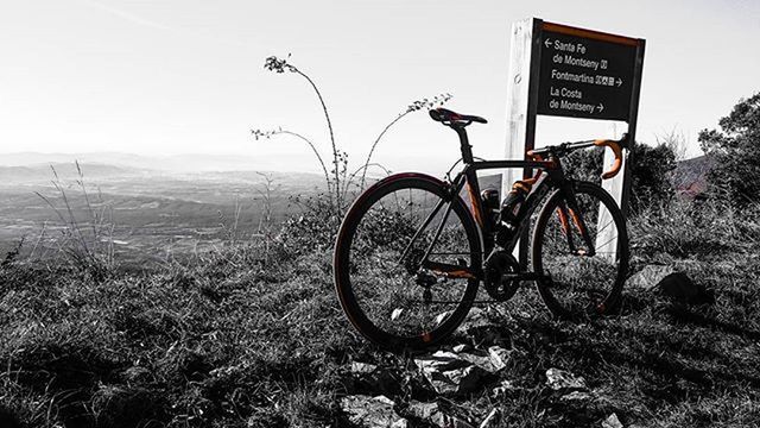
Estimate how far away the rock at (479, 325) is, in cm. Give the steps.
Endpoints: (458, 329), (504, 329)
Physical span ≈ 30.5 cm
Apparent span = 504 − 458 = 46 px
Focal length ≈ 510 px
Depth = focal length × physical span ÷ apparent span = 510 × 30.5 ÷ 46 = 338.2 cm
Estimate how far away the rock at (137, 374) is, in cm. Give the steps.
Endpoints: (122, 374), (153, 375)
Physical span ≈ 16.2 cm
Apparent span = √((153 − 122)² + (375 − 374)²) = 31 px
Depth = focal length × physical span ÷ apparent span = 510 × 16.2 ÷ 31 = 266.5 cm
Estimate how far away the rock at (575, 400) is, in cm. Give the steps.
Endpoints: (560, 396), (593, 399)
Physical span ≈ 18.4 cm
Apparent span = √((593 − 560)² + (399 − 396)²) = 33 px
Depth = focal length × physical span ÷ apparent span = 510 × 18.4 ÷ 33 = 284.4 cm
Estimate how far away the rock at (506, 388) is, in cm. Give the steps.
Endpoints: (492, 389), (520, 388)
Physical span ≈ 15.7 cm
Apparent span = √((520 − 492)² + (389 − 388)²) = 28 px
Depth = focal length × physical span ÷ apparent span = 510 × 15.7 ÷ 28 = 286.0 cm
